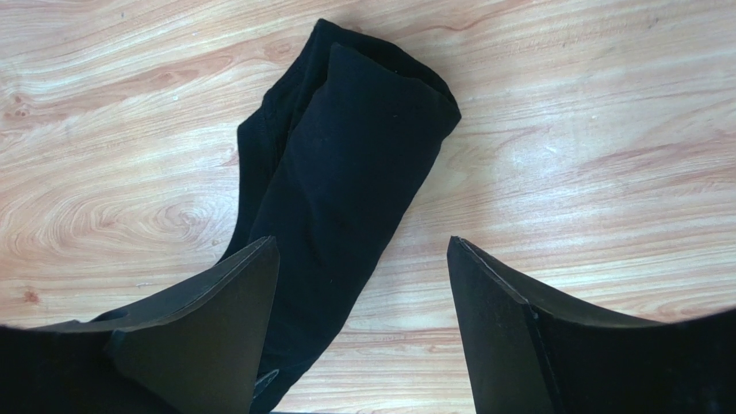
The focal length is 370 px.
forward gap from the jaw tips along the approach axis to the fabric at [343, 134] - 2.6 inches.
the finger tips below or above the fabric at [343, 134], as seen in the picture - Below.
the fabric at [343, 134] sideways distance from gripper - Left 0.4 inches.
